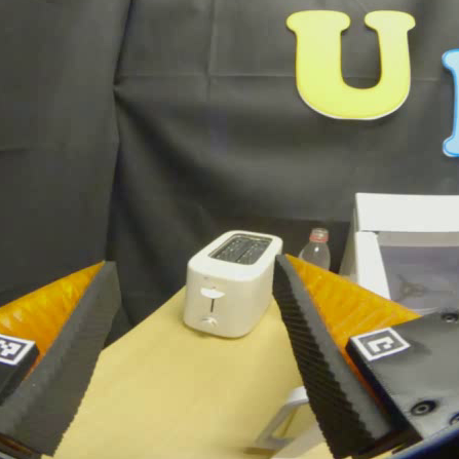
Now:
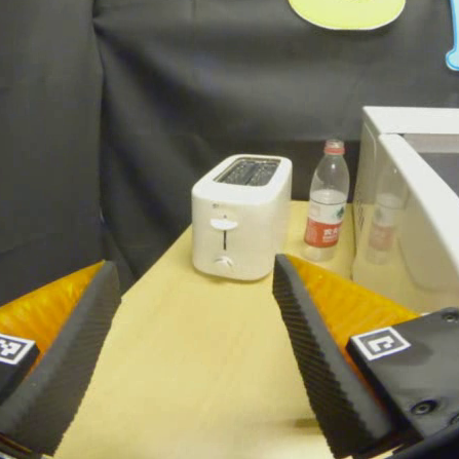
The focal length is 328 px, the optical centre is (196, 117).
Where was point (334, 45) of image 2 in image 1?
[337, 131]
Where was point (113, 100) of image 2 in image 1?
[126, 165]
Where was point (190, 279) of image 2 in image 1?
[178, 332]
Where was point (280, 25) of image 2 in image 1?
[288, 110]
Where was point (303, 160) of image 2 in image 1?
[294, 239]
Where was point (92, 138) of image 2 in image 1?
[103, 197]
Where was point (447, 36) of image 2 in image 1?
[447, 123]
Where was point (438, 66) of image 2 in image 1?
[435, 152]
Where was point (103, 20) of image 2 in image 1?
[123, 88]
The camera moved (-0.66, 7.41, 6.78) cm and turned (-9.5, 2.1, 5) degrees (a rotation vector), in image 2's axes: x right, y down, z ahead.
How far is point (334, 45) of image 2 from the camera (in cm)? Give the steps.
Match in image 1: (337, 131)
Lens distortion: too large to triangulate
Depth by eye ≈ 71.1 cm
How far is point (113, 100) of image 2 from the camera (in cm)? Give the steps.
Match in image 1: (126, 165)
Lens distortion: too large to triangulate
Depth by eye ≈ 90.3 cm
